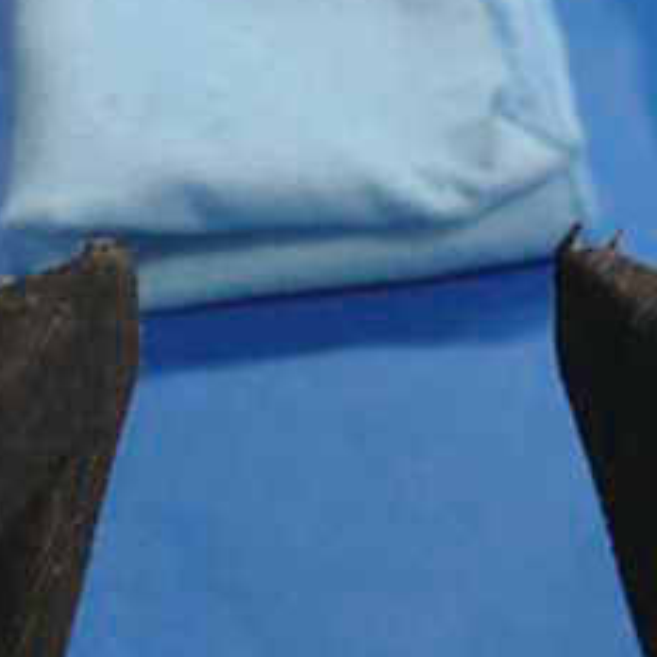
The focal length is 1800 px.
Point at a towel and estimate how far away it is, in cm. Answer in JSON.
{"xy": [290, 80], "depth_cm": 45.6}
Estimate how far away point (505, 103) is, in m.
0.424
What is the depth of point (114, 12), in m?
0.465
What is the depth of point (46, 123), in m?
0.430
